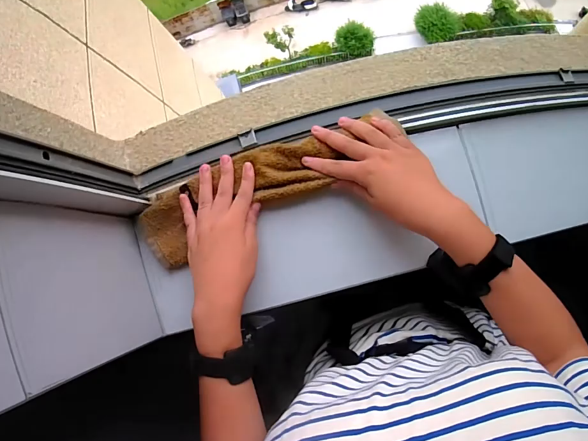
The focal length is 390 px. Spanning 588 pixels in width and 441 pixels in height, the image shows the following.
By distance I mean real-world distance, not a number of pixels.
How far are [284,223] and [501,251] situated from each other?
239mm

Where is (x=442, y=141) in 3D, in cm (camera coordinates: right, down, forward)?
(17.6, -10.1, 44.5)

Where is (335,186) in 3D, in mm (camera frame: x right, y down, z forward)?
(45, -37, 429)

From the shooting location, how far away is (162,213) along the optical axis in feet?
1.508

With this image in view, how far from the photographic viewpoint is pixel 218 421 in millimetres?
358

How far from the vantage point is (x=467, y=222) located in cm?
34.7

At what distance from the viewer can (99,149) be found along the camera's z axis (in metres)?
0.499

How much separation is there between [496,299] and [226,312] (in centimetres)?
26.6

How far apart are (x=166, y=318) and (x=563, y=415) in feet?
1.472

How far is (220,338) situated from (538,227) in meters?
0.395

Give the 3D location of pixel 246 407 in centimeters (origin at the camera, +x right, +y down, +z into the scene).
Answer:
(-5.0, 19.1, 37.0)

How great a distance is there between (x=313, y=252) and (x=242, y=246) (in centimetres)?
9.1

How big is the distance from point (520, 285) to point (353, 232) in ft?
0.639

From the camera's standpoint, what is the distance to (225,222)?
407 mm

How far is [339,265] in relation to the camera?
17.52 inches

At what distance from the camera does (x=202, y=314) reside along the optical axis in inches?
14.75

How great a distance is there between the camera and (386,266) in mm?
439

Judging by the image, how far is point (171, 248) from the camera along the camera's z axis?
0.456 m
